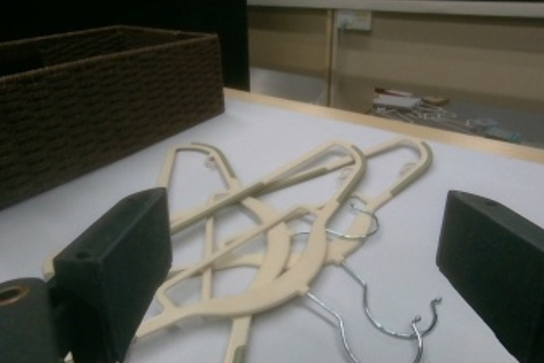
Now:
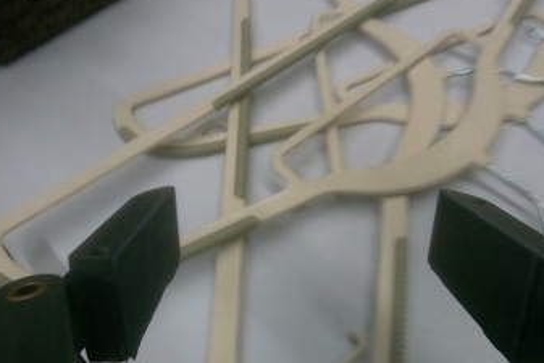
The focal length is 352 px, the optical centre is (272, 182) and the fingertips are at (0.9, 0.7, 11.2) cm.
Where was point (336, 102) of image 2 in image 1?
[213, 252]
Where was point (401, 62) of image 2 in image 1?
[263, 225]
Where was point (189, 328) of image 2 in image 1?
out of view
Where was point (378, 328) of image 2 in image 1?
out of view
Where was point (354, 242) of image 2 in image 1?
[210, 354]
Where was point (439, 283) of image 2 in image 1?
out of view
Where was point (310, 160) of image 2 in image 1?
[189, 295]
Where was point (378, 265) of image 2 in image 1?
out of view
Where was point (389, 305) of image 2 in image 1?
out of view
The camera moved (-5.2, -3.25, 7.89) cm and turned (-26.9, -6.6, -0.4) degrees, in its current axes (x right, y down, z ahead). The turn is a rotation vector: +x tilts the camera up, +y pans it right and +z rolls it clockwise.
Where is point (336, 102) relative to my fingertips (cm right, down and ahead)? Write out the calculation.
Same point in image 1: (213, 252)
Lens distortion: small
Without the rotation = (213, 252) rotated by (26.9, 6.6, 0.4) degrees = (254, 83)
Parallax in x = 254 - 336 = -82 px
Pixels from centre = 254 - 272 = -18 px
Depth = (focal length * move right - pixels from centre * move ahead) / parallax = (352 * (-5.2) - (-18) * 7.89) / (-82) = (-1830.4 - (-142.02)) / (-82) = -1688.38 / (-82) = 20.6 cm
Right of the camera = (x - centre x) * depth / focal length = (336 - 272) * 20.6 / 352 = 3.7 cm
Down from the camera = (y - centre y) * depth / focal length = (102 - 182) * 20.6 / 352 = -4.7 cm
Offset = (right, down, depth) - fingertips = (3.7, -4.7, 20.6) - (0.9, 0.7, 11.2) = (2.8, -5.4, 9.4) cm
If I closed now, would that point be between the fingertips? no
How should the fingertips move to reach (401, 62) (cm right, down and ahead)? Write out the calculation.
Same point in image 1: (263, 225)
Lens distortion: small
Without the rotation = (263, 225) rotated by (26.9, 6.6, 0.4) degrees = (305, 54)
Parallax in x = 305 - 401 = -96 px
Pixels from centre = 305 - 272 = 33 px
Depth = (focal length * move right - pixels from centre * move ahead) / parallax = (352 * (-5.2) - 33 * 7.89) / (-96) = (-1830.4 - 260.37) / (-96) = -2090.77 / (-96) = 21.8 cm
Right of the camera = (x - centre x) * depth / focal length = (401 - 272) * 21.8 / 352 = 8.0 cm
Down from the camera = (y - centre y) * depth / focal length = (62 - 182) * 21.8 / 352 = -7.4 cm
Offset = (right, down, depth) - fingertips = (8.0, -7.4, 21.8) - (0.9, 0.7, 11.2) = (7.1, -8.1, 10.6) cm
If I closed now, would that point be between the fingertips? no
